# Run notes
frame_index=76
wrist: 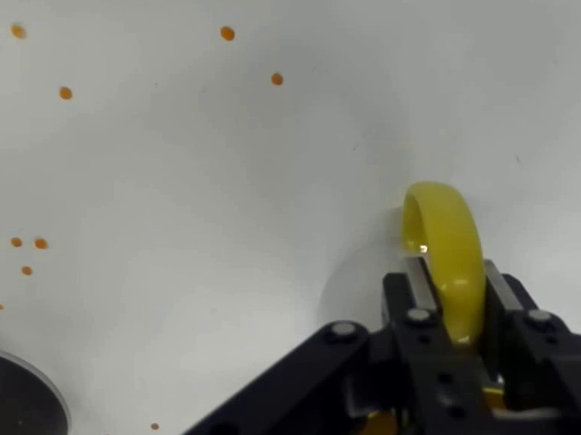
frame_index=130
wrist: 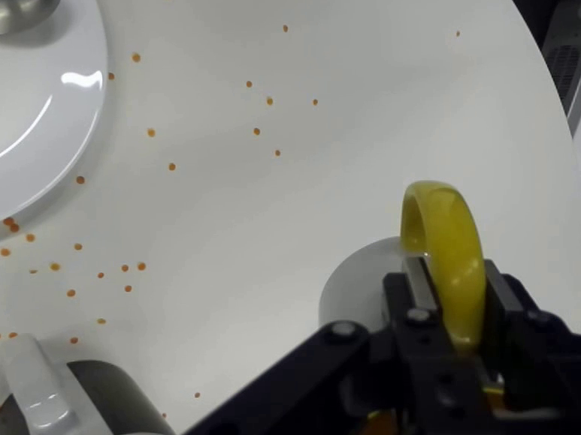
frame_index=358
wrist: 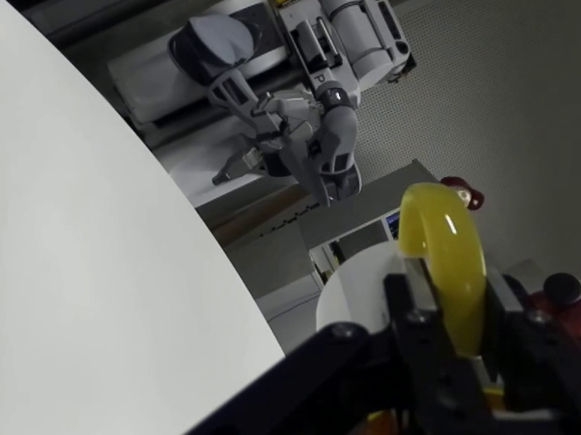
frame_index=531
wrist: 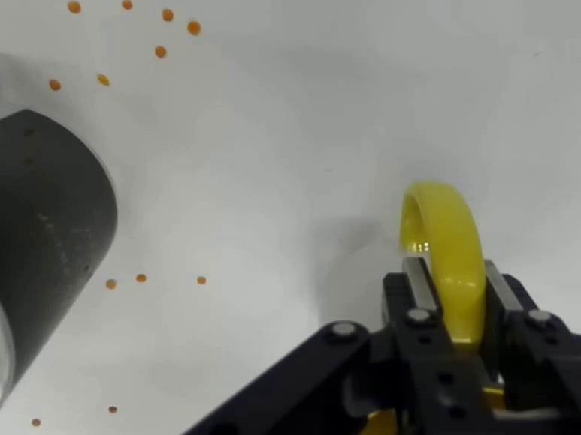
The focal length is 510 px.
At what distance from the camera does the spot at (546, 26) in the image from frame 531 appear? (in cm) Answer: 20.7 centimetres.
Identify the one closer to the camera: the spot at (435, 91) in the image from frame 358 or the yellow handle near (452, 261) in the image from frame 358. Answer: The yellow handle near (452, 261) in the image from frame 358.
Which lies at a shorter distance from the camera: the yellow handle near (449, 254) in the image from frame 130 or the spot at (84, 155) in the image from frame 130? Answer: The yellow handle near (449, 254) in the image from frame 130.
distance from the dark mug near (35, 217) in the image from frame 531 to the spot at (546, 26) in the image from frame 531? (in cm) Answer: 20.6 centimetres.
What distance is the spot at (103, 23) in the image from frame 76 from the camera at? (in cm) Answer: 19.8 centimetres.
